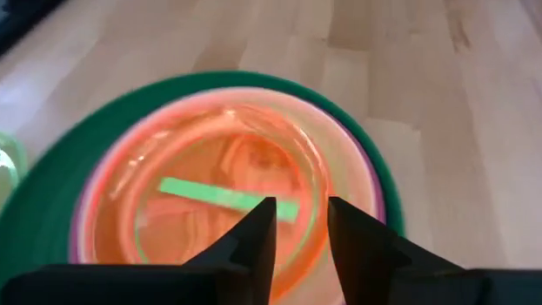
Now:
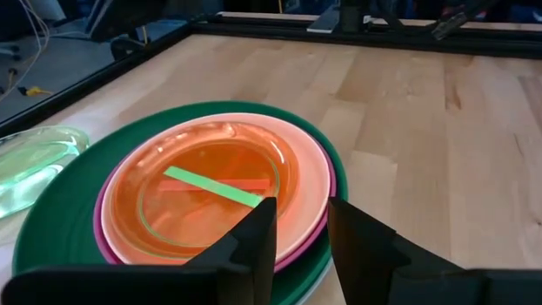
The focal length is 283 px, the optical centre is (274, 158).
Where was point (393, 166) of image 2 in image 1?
[416, 134]
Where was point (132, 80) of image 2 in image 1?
[51, 39]
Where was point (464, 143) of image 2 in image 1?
[483, 94]
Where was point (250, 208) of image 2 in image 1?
[281, 226]
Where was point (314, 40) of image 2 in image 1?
out of view
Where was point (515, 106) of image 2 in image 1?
[525, 40]
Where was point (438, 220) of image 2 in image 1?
[479, 197]
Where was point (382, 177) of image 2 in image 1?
[409, 150]
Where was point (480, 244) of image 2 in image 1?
[526, 219]
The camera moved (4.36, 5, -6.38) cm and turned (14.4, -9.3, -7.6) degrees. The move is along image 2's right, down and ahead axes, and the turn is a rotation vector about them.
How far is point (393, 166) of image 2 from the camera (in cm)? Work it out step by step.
In image 1: (416, 134)
Lens distortion: small
Corrected for the turn = (416, 134) rotated by (-14.4, 9.3, 7.6) degrees = (480, 232)
Shift in x = 480 - 393 = 87 px
Pixels from centre = 480 - 274 = 206 px
Depth = (focal length * move right - pixels from centre * move ahead) / shift = (283 * 4.36 - 206 * (-6.38)) / 87 = (1233.88 - (-1314.28)) / 87 = 2548.16 / 87 = 29.3 cm
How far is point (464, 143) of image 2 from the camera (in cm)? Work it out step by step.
In image 1: (483, 94)
Lens distortion: small
Corrected for the turn = (483, 94) rotated by (-14.4, 9.3, 7.6) degrees = (564, 197)
Shift in x = 564 - 464 = 100 px
Pixels from centre = 564 - 274 = 290 px
Depth = (focal length * move right - pixels from centre * move ahead) / shift = (283 * 4.36 - 290 * (-6.38)) / 100 = (1233.88 - (-1850.2)) / 100 = 3084.08 / 100 = 30.8 cm
